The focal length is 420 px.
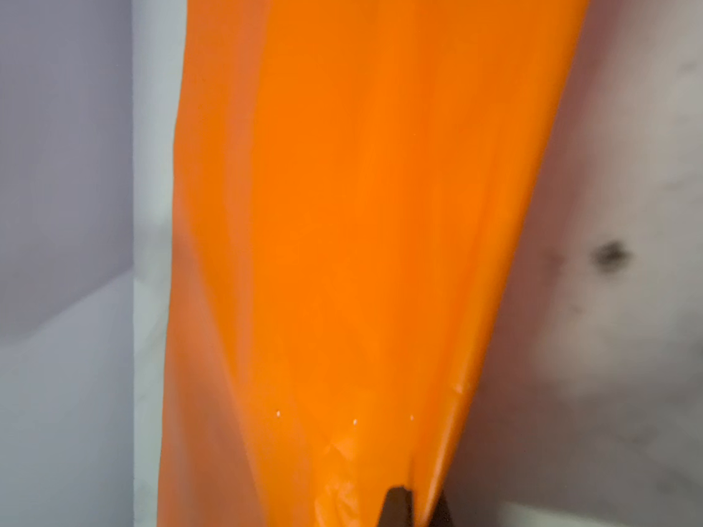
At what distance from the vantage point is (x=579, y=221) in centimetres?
6.7

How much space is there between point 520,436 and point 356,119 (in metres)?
0.08

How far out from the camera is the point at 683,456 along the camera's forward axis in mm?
56

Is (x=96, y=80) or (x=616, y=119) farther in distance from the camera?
(x=96, y=80)

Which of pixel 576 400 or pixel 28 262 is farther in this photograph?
pixel 28 262

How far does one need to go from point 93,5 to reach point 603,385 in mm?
601

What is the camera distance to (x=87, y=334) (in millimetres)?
504

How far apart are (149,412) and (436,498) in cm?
39.0

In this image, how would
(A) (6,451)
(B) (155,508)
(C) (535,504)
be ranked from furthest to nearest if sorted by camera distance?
(A) (6,451), (B) (155,508), (C) (535,504)

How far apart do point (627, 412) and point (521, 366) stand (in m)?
0.02

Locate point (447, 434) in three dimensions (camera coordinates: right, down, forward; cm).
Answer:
(2.0, 3.3, 8.4)

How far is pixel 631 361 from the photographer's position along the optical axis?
2.44 inches

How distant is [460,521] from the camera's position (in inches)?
3.70

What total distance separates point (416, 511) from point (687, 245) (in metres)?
0.07

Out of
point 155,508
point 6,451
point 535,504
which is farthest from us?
point 6,451

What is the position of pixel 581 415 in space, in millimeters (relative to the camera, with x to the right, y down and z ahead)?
(41, 25, 69)

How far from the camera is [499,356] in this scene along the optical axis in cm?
8.4

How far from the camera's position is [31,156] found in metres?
0.47

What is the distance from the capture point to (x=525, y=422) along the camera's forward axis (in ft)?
0.26

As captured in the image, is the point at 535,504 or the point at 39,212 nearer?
the point at 535,504

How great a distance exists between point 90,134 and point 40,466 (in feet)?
1.09

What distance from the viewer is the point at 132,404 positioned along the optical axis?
52.7 centimetres

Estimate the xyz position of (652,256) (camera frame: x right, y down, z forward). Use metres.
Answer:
(0.046, -0.001, 0.058)
